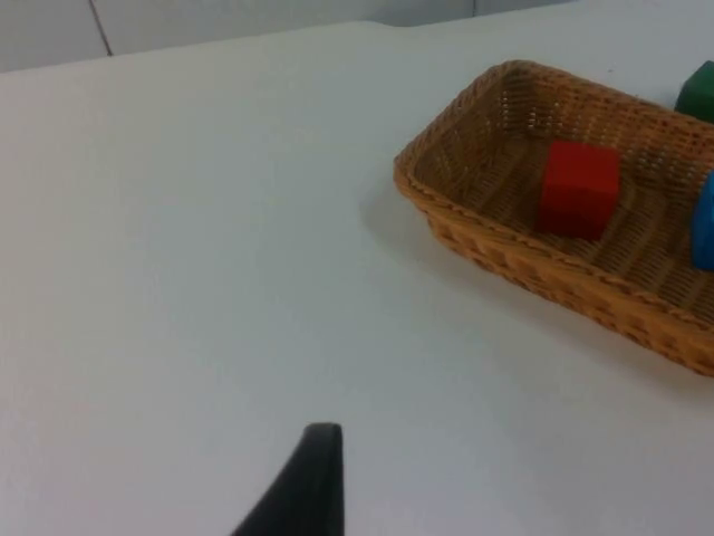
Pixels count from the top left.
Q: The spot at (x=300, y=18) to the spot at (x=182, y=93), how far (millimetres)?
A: About 157 mm.
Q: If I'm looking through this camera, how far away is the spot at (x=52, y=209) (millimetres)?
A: About 566 mm.
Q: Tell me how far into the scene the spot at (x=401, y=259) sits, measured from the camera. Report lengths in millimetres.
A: About 522 mm.
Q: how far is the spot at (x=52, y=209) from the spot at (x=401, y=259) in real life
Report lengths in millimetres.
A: About 290 mm.
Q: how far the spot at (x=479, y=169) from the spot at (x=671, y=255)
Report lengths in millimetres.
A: About 160 mm.
